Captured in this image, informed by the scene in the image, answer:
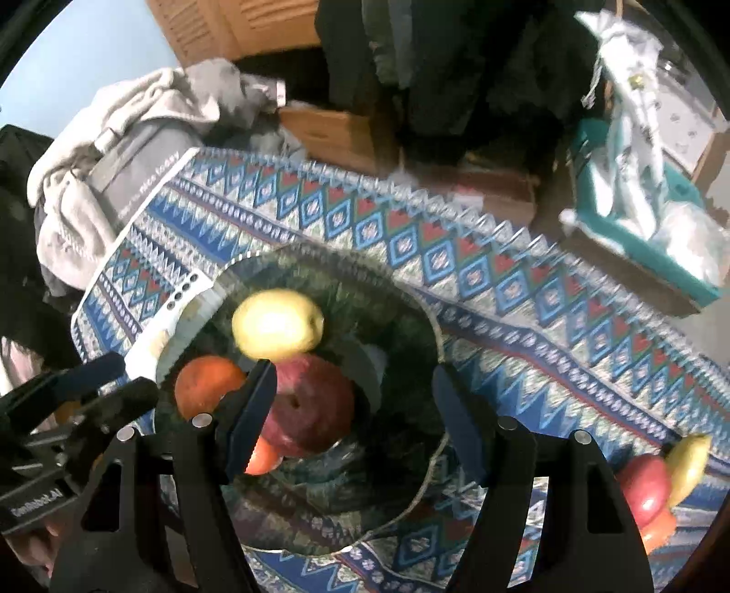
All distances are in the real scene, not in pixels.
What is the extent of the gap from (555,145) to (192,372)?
606 mm

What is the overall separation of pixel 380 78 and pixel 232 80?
402 mm

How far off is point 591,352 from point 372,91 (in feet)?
1.661

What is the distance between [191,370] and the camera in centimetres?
19.6

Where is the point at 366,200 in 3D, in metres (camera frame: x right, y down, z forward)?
(0.014, -0.095, 0.273)

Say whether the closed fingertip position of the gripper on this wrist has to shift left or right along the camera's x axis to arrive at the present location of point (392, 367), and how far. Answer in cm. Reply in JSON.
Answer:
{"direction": "right", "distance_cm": 3.0}

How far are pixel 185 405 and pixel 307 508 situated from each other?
0.128 meters

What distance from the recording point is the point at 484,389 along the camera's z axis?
0.585 feet

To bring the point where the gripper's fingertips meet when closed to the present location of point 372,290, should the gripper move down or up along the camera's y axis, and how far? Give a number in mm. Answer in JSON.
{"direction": "up", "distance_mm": 40}

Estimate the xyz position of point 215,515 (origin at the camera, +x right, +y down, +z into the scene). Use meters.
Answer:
(-0.031, 0.049, 0.042)

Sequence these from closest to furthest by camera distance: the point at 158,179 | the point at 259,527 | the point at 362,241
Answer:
the point at 259,527 → the point at 362,241 → the point at 158,179

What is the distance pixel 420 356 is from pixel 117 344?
380 millimetres

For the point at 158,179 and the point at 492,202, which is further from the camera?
the point at 492,202

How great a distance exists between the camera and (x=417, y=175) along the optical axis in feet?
2.113

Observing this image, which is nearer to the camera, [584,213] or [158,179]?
[584,213]

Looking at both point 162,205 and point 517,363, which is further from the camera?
point 162,205

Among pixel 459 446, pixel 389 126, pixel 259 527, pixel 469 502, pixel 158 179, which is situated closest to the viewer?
pixel 459 446

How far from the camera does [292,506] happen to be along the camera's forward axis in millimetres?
179

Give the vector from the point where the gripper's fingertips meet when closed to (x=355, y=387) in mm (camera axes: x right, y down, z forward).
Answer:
(1, 37, 88)

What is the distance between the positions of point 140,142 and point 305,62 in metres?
0.566

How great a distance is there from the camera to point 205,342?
0.852ft

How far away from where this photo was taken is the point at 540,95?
283 mm

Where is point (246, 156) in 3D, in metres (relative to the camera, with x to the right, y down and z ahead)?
(-0.149, -0.194, 0.340)

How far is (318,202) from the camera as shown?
28.7cm

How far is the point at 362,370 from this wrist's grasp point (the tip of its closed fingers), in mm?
95

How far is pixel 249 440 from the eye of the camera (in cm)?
8.1

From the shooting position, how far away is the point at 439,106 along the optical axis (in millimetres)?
336
